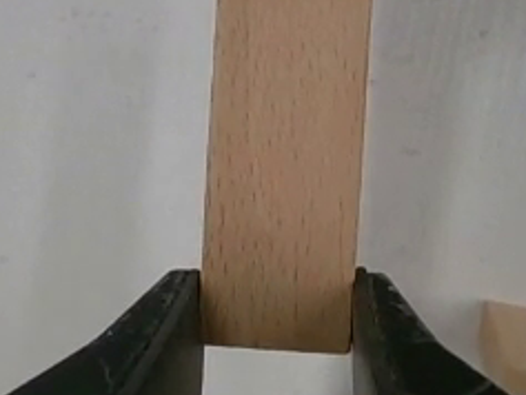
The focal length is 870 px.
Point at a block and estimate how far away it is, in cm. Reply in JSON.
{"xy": [294, 27], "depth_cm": 13.1}
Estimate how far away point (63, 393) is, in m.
0.09
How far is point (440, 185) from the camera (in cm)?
29.0
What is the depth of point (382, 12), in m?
0.29
